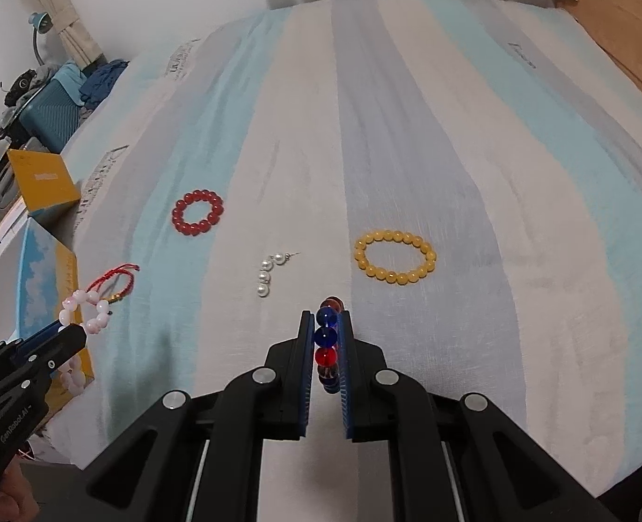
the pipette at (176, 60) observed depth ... Not in view.
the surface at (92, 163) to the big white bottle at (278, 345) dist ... Can't see any big white bottle.
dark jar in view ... No.
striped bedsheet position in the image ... (414, 142)
